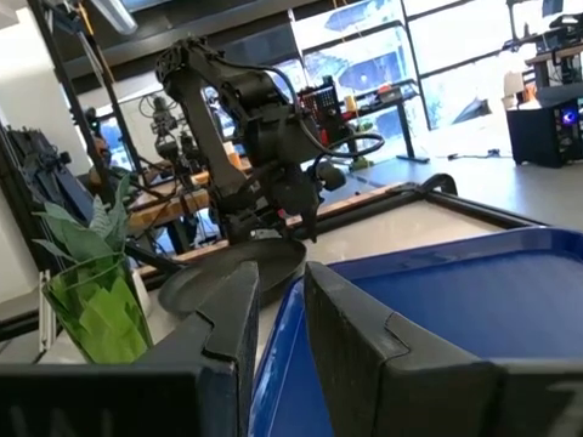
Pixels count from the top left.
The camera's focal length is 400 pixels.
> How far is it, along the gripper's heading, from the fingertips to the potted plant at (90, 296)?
26.6 cm
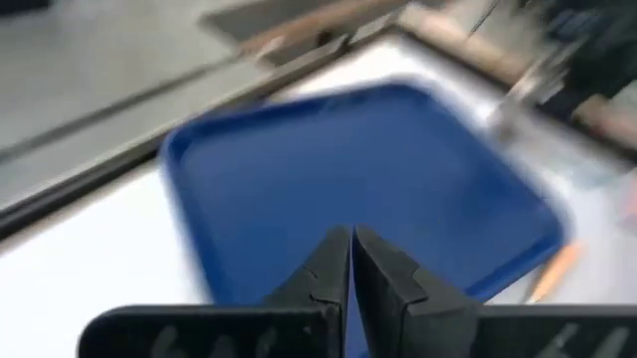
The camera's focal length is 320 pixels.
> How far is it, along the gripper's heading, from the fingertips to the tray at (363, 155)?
34.7 cm
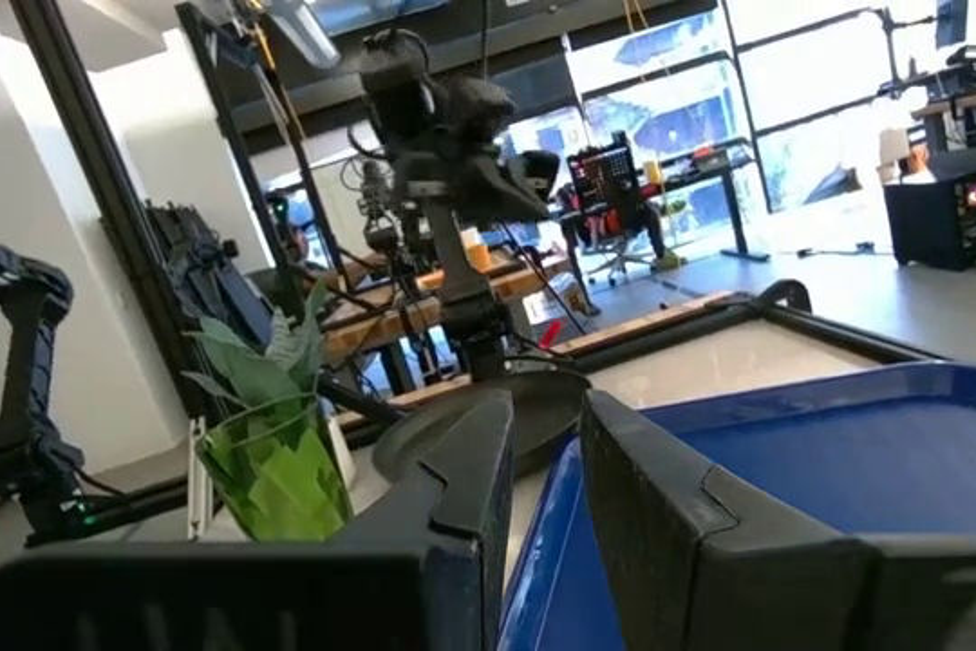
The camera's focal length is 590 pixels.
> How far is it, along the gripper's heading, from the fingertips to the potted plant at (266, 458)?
26.2 cm
